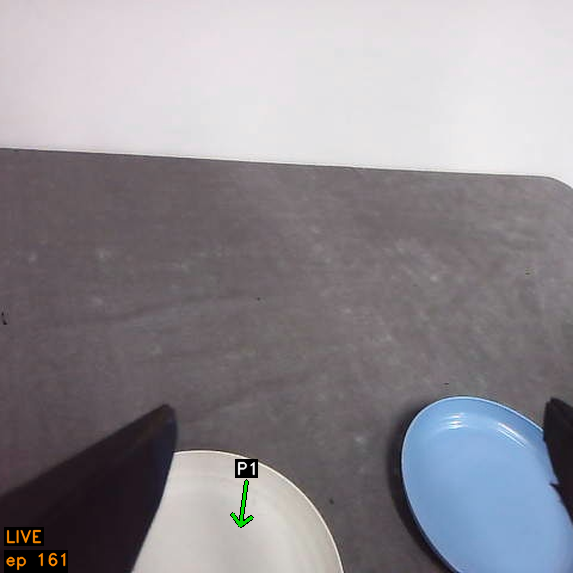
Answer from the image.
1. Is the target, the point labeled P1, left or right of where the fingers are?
left
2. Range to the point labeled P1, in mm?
419
